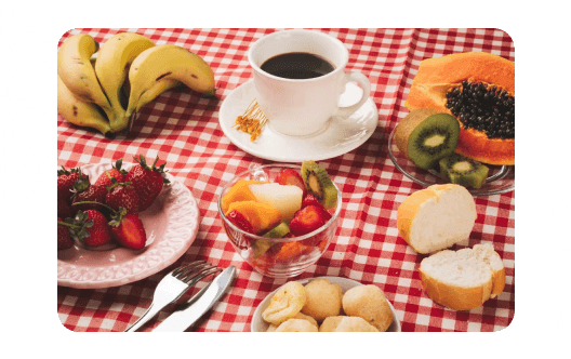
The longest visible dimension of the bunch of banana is 159 mm.
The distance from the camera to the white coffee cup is 896 mm.
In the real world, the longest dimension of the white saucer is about 156 mm.
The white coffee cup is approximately 109 mm in width.
